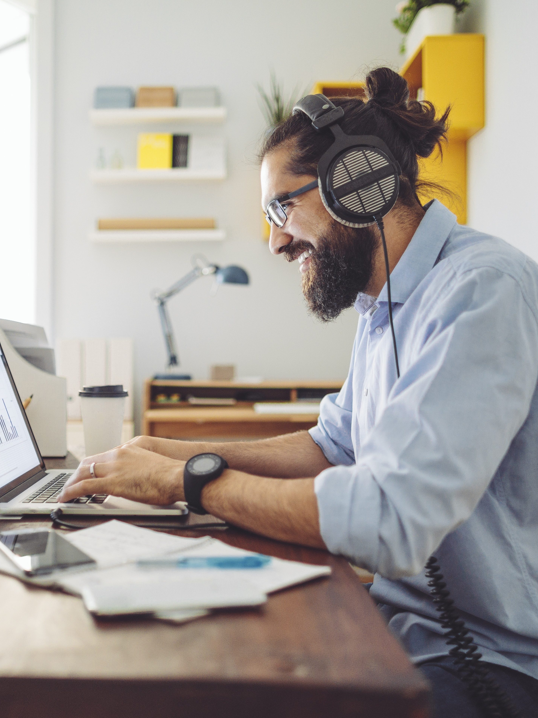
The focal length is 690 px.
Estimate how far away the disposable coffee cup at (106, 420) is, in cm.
149.9
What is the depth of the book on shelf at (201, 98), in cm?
353.9
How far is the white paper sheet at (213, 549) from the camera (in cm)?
67.6
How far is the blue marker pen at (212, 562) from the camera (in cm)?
71.0
